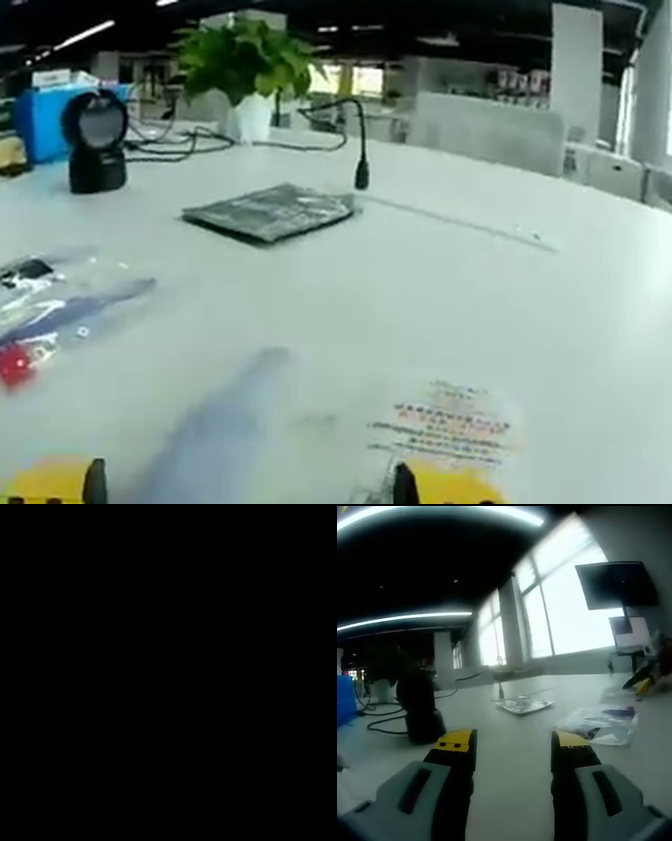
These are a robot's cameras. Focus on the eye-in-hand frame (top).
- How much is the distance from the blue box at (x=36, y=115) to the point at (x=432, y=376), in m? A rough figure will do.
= 0.81
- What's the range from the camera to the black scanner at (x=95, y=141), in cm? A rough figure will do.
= 45
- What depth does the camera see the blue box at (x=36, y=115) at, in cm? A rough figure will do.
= 62
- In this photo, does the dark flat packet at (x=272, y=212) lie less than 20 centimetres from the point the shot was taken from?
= No
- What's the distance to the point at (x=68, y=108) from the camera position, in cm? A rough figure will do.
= 43
